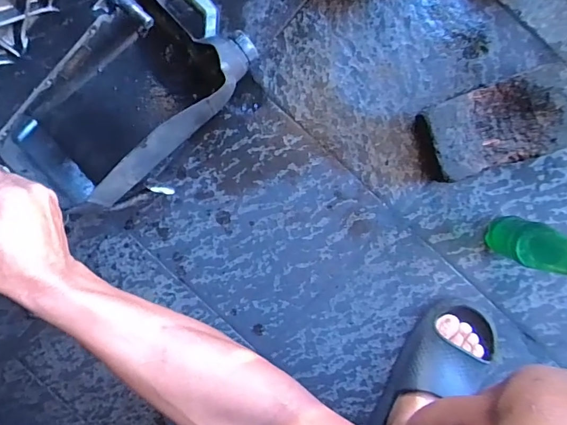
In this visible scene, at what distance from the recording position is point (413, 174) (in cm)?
59.7

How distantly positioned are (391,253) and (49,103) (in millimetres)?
526

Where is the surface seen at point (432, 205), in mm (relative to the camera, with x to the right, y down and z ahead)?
(211, -9, 603)

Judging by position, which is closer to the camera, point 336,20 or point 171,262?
point 336,20

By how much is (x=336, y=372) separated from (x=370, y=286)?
0.469 feet

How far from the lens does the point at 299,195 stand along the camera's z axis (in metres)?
0.618

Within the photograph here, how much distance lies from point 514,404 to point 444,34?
0.479 metres

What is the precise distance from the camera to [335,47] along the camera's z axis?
59.2 cm

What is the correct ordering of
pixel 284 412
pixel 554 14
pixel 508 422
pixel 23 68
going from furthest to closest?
1. pixel 554 14
2. pixel 23 68
3. pixel 284 412
4. pixel 508 422

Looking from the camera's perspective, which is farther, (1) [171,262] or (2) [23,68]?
(1) [171,262]

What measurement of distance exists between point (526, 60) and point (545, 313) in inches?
13.78

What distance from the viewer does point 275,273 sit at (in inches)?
25.12

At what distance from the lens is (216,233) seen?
638 mm

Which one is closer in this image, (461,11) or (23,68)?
(23,68)

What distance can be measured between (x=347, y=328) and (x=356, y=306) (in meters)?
0.037

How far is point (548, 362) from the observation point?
629mm

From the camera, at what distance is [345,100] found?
0.599 meters

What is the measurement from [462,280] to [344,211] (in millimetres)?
195

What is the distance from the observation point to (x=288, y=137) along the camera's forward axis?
612mm

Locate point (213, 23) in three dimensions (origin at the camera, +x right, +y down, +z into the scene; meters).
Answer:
(-0.090, -0.243, 0.546)

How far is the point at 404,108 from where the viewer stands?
0.593m

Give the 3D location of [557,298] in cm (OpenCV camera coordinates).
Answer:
(38.9, 12.3, 61.0)

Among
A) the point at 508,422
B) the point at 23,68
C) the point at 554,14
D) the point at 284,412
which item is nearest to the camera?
the point at 508,422
